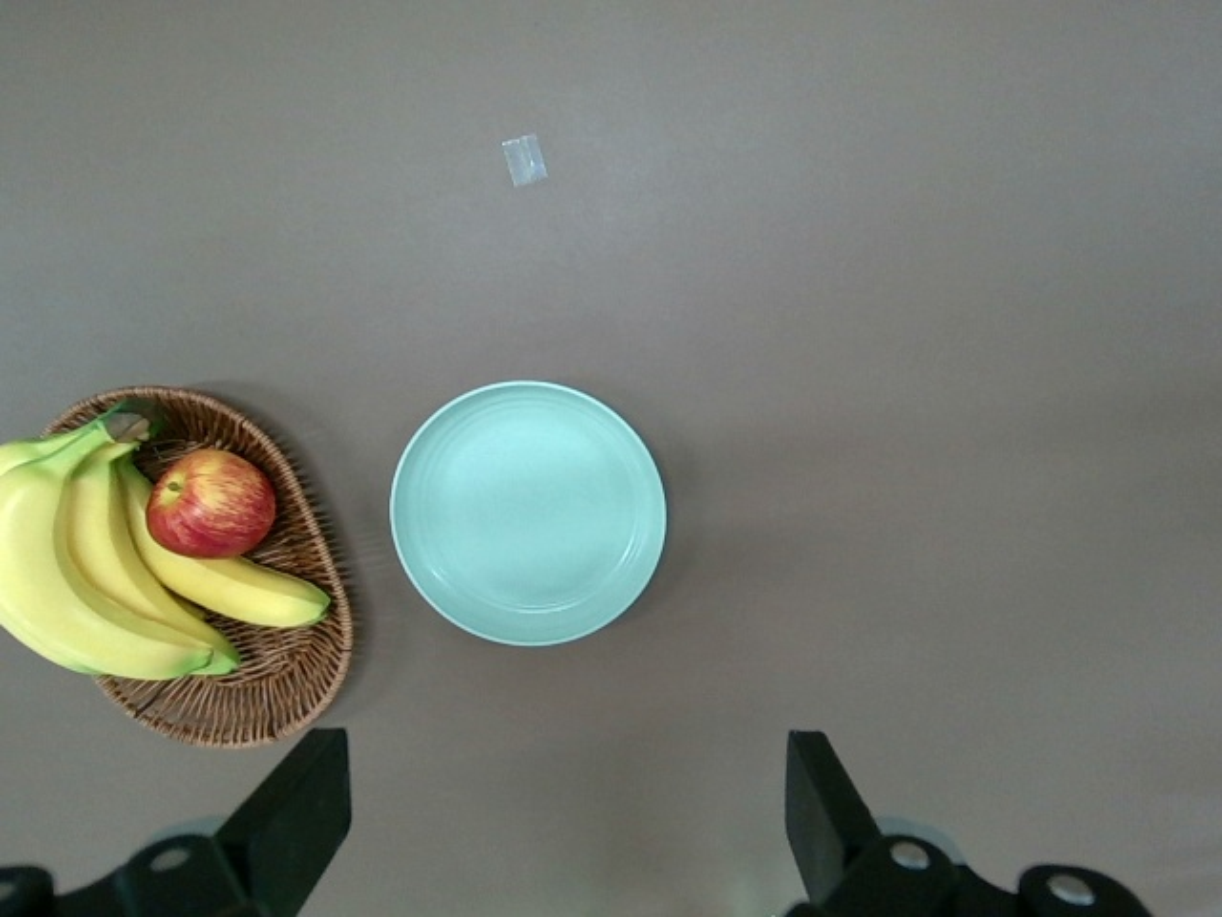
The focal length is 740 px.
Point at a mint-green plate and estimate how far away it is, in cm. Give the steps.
Location: (529, 514)
Edge pixels: (390, 513), (667, 513)
Size in the image = 667 - 390 = 277 px
Physical size ≈ 19.9 cm
Depth = focal length * physical size / size in the image = 740 * 19.9 / 277 = 53.2 cm
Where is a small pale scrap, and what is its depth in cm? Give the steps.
Location: (526, 161)
Edge pixels: (517, 138), (531, 182)
Size in the image = sqrt((531 - 517)^2 + (182 - 138)^2) = 46 px
Physical size ≈ 3.0 cm
Depth = focal length * physical size / size in the image = 740 * 3.0 / 46 = 48.3 cm
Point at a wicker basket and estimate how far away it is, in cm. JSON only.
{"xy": [289, 660], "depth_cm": 56.7}
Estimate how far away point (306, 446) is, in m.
0.544
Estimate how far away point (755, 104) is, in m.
0.497
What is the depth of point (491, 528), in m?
0.553
